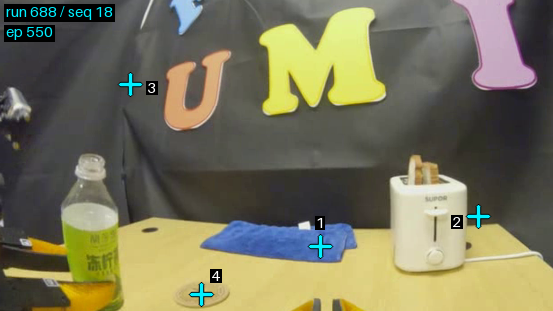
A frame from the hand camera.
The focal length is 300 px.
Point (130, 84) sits 121.1 centimetres from the camera.
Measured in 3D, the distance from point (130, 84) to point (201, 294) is 119.9 centimetres.
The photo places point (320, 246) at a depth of 56.0 centimetres.
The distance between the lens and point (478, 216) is 53.3 centimetres.
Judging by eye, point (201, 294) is 38.2 centimetres from the camera.
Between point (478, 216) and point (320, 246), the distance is 39.0 centimetres.
